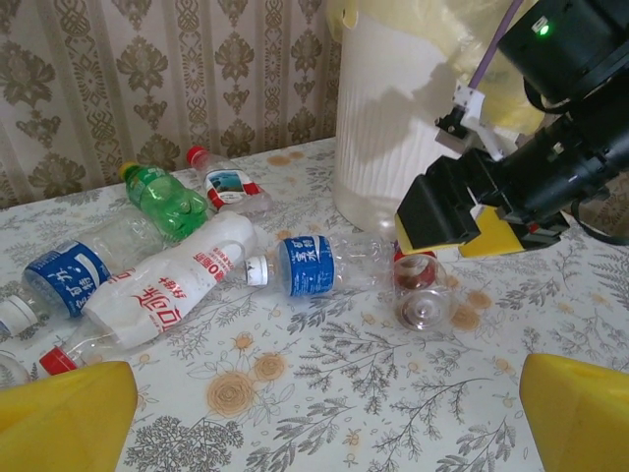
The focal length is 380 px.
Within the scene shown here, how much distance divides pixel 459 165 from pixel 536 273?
29.5cm

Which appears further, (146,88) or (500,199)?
(146,88)

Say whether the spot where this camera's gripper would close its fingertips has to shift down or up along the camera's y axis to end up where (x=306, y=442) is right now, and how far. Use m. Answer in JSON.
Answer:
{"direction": "down", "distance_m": 0.131}

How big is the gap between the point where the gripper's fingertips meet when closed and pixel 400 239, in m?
0.230

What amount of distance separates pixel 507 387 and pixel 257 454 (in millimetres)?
239

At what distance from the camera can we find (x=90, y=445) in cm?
7.8

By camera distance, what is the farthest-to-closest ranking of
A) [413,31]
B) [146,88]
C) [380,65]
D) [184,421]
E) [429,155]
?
[146,88], [429,155], [380,65], [413,31], [184,421]

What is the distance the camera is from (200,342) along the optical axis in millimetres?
370

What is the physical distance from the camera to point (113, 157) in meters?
0.565

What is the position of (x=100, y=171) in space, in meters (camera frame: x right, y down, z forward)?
(-0.322, -0.097, 0.564)

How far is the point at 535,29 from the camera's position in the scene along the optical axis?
0.235 m

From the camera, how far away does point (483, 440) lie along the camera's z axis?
0.321m

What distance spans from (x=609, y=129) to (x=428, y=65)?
0.593 ft

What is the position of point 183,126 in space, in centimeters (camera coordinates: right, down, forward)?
(-21.4, -17.5, 60.7)

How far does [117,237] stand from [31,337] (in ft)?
0.387

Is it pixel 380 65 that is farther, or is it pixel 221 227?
pixel 221 227

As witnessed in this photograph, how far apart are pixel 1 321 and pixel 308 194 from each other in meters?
0.400

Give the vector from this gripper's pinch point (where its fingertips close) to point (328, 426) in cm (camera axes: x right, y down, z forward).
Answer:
(0.7, 12.4, 22.4)

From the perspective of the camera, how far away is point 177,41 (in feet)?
1.759

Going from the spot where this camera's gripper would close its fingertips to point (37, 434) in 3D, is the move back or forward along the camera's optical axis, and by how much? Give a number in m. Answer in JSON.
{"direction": "back", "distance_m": 0.029}

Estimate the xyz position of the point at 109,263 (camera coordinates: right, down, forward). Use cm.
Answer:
(-20.7, 2.6, 37.8)

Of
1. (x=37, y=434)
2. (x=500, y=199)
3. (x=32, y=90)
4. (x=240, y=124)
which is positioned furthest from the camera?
(x=240, y=124)

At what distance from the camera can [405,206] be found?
0.304m

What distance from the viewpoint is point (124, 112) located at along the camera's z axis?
0.541m

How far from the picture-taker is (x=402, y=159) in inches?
17.42

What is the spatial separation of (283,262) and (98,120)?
1.147ft
